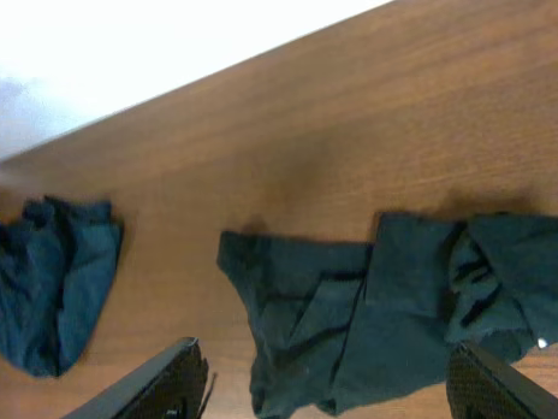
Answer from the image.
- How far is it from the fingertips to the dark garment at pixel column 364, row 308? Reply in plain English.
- 28.1 cm away.
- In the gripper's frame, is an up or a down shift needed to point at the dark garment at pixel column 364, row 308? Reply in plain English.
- Move the gripper down.
